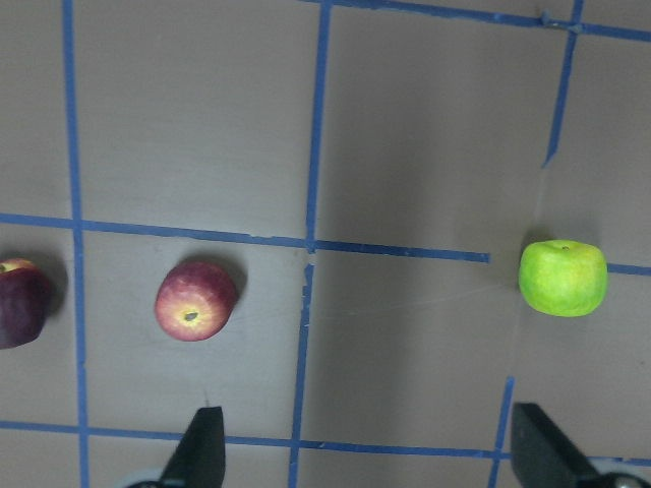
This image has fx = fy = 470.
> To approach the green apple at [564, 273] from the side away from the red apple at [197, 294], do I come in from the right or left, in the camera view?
right
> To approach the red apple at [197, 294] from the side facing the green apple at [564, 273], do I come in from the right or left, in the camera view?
right
